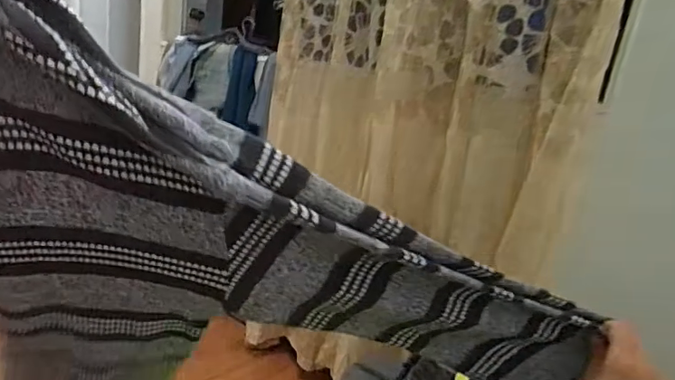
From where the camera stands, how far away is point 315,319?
0.46m

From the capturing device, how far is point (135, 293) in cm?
41.6

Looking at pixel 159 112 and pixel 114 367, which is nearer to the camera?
pixel 159 112

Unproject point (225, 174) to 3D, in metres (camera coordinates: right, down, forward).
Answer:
(-0.073, -0.010, 0.326)

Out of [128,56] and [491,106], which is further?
[128,56]

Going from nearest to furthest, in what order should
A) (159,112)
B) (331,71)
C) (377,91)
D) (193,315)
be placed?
(159,112) → (193,315) → (377,91) → (331,71)

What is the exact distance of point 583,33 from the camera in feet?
2.83

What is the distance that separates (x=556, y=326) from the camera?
51.6 centimetres

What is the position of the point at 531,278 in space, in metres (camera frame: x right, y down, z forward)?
(0.318, 0.149, 0.898)

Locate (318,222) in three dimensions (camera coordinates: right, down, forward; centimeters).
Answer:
(-1.5, 2.3, 35.9)

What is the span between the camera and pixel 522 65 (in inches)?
37.10

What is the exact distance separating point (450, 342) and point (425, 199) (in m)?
0.55

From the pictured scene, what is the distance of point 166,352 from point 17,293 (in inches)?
6.31

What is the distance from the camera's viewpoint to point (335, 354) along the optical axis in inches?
47.14

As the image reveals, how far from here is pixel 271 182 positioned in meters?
0.35

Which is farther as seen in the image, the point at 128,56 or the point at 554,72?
the point at 128,56

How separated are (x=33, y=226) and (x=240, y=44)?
1.17 meters

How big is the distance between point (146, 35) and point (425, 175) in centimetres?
114.1

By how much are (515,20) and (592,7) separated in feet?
0.39

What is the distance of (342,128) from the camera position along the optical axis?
4.043ft

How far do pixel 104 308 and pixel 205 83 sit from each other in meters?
1.16

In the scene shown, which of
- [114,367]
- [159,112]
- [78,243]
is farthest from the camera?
[114,367]

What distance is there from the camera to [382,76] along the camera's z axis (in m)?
1.03
